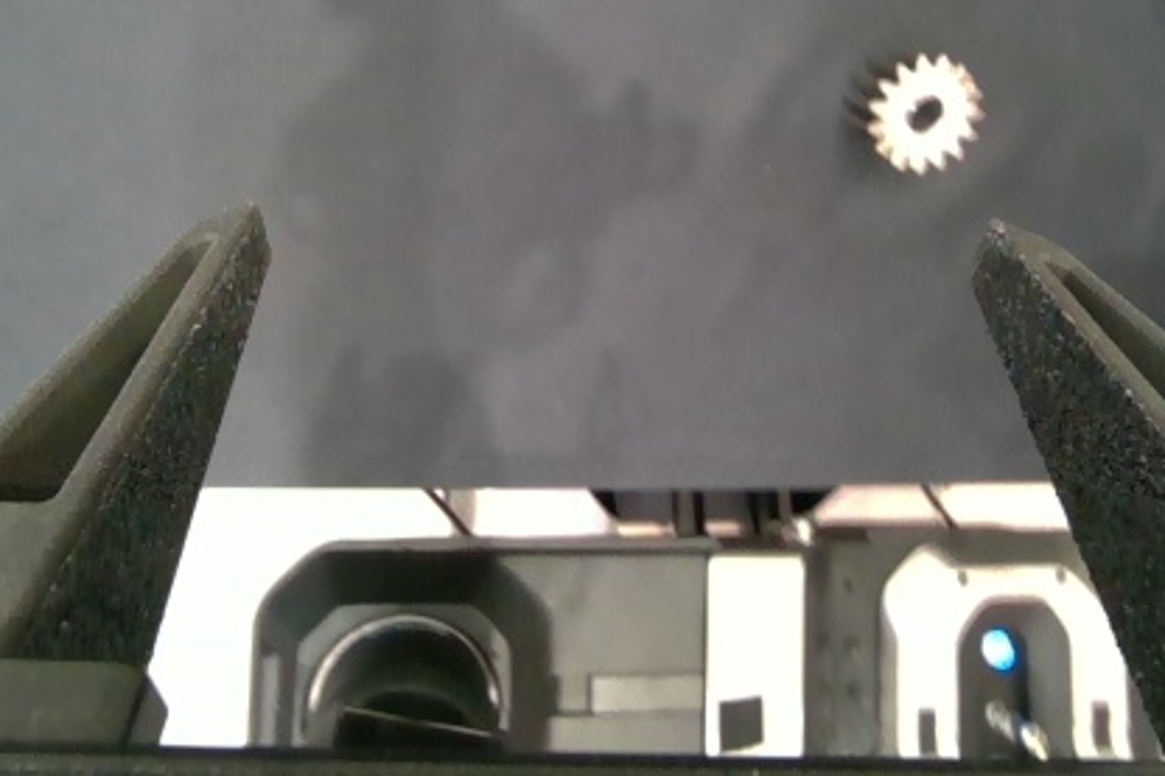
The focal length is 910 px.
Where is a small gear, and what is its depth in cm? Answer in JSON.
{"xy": [928, 99], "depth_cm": 33.8}
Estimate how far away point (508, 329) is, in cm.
37.4
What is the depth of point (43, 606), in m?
0.07
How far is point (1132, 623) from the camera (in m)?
0.09
